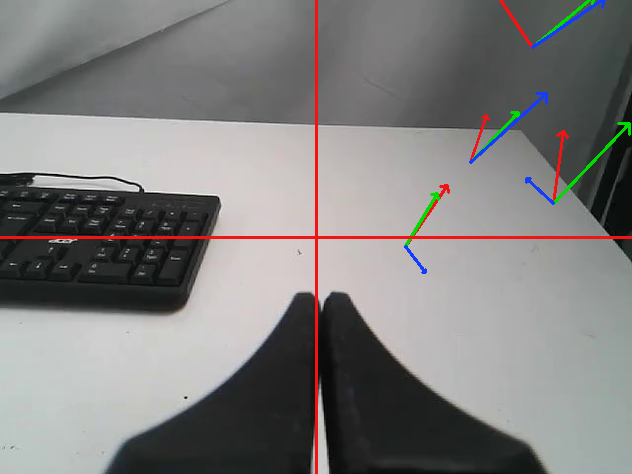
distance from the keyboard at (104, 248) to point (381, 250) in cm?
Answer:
22
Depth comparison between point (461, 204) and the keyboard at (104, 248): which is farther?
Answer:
point (461, 204)
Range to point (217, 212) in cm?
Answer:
44
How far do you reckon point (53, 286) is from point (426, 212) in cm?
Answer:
32
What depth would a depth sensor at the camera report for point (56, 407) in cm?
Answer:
28
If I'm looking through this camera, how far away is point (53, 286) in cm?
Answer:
34
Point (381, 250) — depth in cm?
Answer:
42
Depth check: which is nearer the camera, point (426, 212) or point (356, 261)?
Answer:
point (356, 261)
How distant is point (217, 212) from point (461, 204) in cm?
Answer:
24
